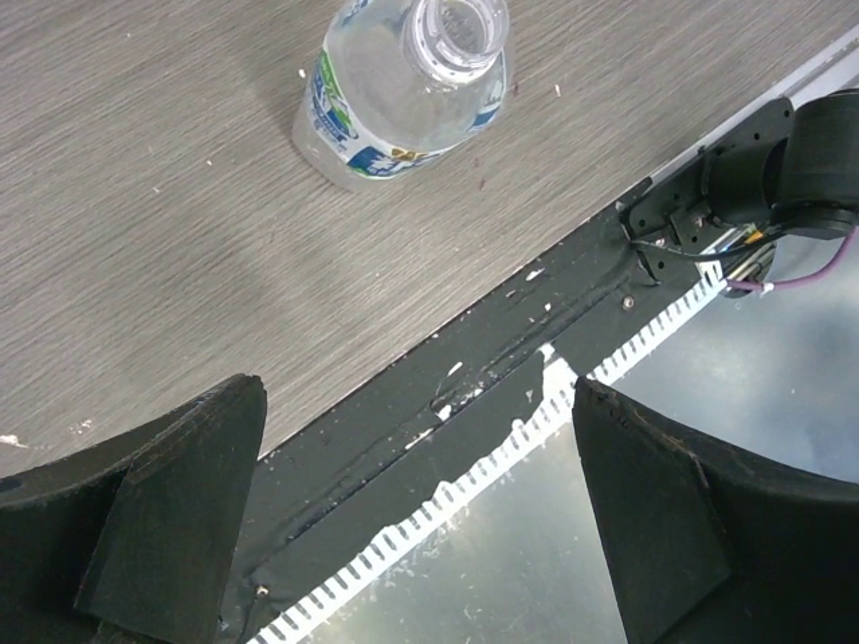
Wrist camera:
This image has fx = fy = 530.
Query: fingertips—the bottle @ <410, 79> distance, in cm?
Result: The bottle @ <410, 79> is 10.7 centimeters away.
